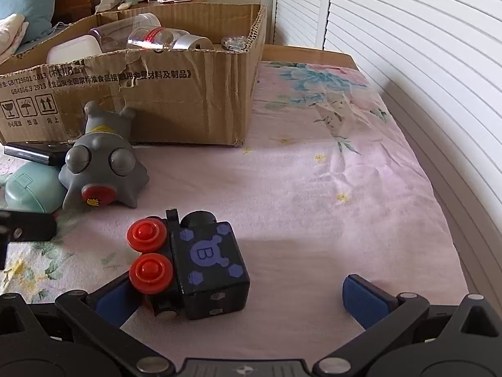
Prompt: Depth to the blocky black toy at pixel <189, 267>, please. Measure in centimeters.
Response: 12.8 centimeters

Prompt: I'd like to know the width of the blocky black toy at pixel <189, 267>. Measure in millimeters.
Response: 49 millimeters

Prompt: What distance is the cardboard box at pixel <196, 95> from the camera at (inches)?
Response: 7.7 inches

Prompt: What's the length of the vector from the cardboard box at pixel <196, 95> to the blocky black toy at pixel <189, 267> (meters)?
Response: 0.121 meters

